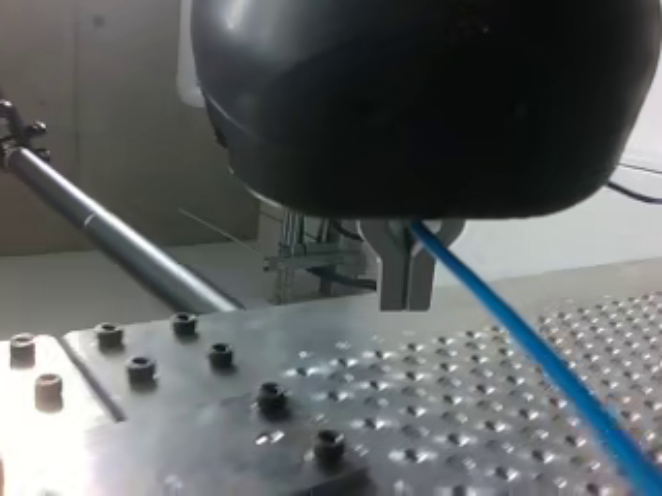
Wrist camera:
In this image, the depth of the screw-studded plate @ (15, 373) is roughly 8.3 inches.
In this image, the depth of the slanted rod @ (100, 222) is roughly 19.2 inches.
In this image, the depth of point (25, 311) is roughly 73.3 inches.
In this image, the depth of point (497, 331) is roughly 12.2 inches.
